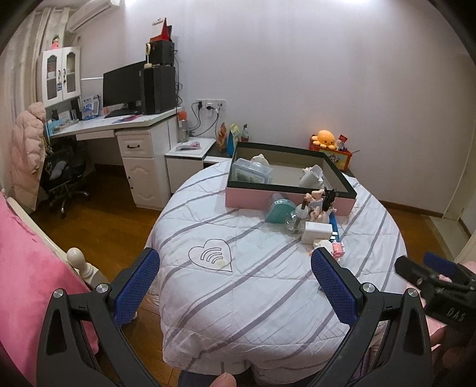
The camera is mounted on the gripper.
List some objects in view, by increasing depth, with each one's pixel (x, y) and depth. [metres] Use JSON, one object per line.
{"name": "white small box", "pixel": [312, 231], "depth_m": 0.281}
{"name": "clear glass bottle", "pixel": [295, 222], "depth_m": 0.307}
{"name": "teal plastic container", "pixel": [280, 207], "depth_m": 0.318}
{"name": "clear plastic container", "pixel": [242, 170], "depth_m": 0.394}
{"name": "pink cardboard box", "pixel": [287, 163], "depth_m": 0.546}
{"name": "black computer tower", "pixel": [158, 95], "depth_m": 1.100}
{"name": "black computer monitor", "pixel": [121, 85], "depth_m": 1.179}
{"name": "orange plush toy", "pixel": [324, 139], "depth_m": 1.202}

